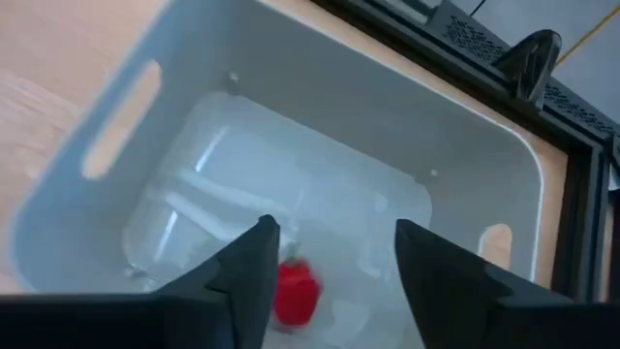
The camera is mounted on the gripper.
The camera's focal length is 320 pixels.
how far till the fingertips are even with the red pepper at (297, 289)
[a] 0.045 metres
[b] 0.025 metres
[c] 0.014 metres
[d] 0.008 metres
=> [a] 0.045 metres
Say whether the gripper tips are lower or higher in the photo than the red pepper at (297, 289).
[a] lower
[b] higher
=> [b] higher
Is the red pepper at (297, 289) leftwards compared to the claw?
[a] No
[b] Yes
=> [b] Yes
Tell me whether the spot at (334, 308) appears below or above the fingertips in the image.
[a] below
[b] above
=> [a] below
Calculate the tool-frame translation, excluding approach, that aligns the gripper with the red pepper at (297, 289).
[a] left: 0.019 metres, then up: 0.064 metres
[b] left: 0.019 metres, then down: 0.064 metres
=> [b] left: 0.019 metres, then down: 0.064 metres
